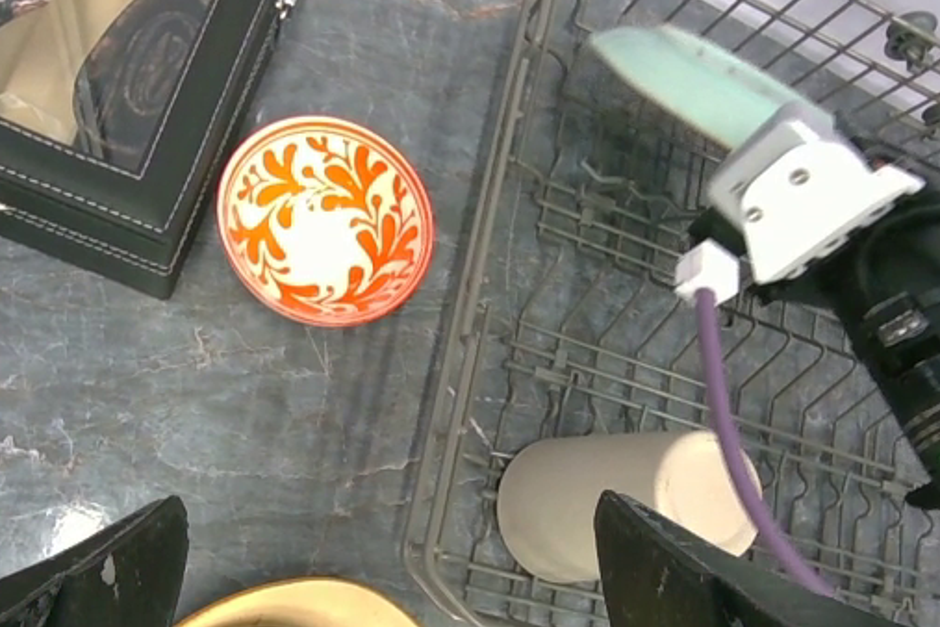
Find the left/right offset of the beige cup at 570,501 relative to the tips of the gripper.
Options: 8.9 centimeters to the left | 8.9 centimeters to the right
8.9 centimeters to the right
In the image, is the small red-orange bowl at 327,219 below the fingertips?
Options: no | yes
no
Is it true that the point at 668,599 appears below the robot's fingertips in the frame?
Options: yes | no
yes
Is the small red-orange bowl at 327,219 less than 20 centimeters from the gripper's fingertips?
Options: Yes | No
No
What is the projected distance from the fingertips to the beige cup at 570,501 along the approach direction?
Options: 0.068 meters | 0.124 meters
0.124 meters
